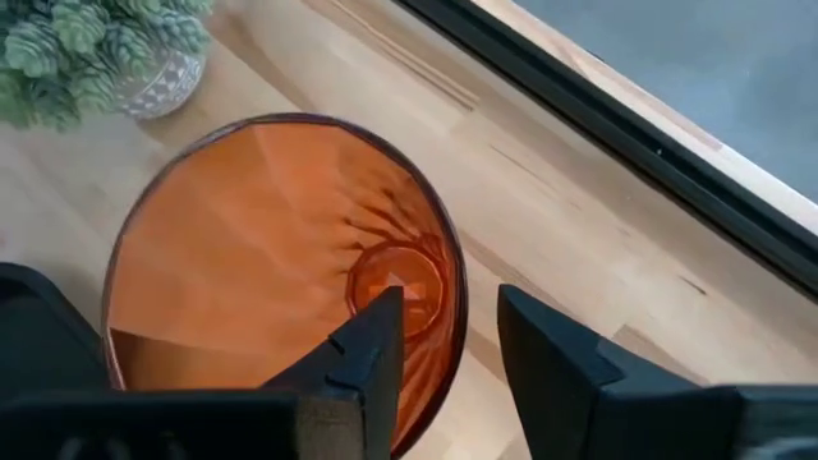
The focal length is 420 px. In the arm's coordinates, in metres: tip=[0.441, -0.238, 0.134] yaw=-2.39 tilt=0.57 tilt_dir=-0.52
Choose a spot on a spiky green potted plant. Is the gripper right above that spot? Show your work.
Spiky green potted plant: pixel (100, 55)
Spot straight below the gripper: (478, 304)
Error right in the picture ≈ -0.177 m
Error up in the picture ≈ 0.119 m
Picture right, in the arm's axes = (cos(yaw), sin(yaw)) = (cos(-2.39), sin(-2.39)) = (-0.731, -0.683)
Picture up, in the arm's axes = (-sin(yaw), cos(yaw)) = (0.683, -0.731)
Move = error right * picture right + error up * picture up = -0.177 * (-0.731, -0.683) + 0.119 * (0.683, -0.731) = (0.211, 0.034) m
Goal = tip + move = (0.441, -0.238) + (0.211, 0.034) = (0.652, -0.204) m
Length of the move = sqrt(0.211^2 + 0.034^2) = 0.214 m
Lined up (within 0.02 m)? 0.214 >= 0.02, so no
